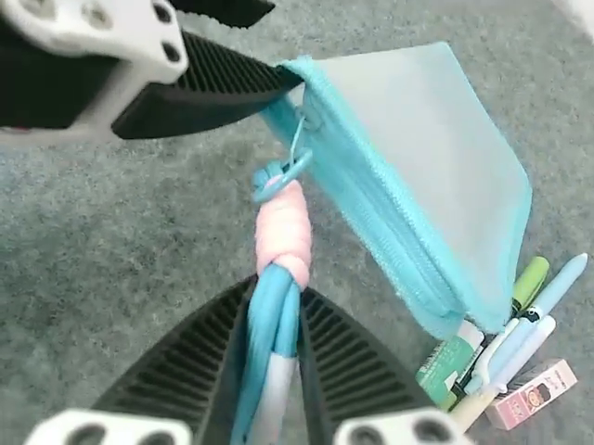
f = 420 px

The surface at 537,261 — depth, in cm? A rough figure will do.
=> 29
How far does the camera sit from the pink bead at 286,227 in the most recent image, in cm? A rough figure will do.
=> 13
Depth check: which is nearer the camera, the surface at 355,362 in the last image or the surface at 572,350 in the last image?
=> surface at 355,362 in the last image
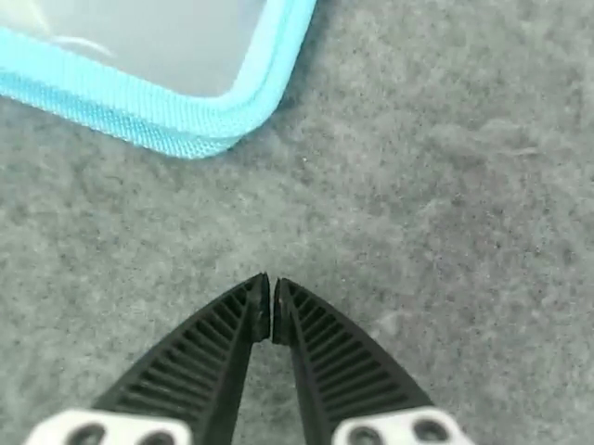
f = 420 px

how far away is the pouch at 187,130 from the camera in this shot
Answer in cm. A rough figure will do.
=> 11
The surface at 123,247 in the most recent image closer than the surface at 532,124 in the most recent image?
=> yes
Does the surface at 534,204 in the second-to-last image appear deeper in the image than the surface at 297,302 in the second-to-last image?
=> yes
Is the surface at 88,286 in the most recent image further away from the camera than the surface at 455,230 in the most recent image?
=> no
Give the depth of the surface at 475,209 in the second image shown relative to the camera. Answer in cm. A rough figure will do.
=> 15
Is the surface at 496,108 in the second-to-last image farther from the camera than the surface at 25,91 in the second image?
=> yes
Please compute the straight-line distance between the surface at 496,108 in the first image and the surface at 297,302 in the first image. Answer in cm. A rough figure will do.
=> 30
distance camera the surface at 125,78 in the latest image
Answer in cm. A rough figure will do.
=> 11
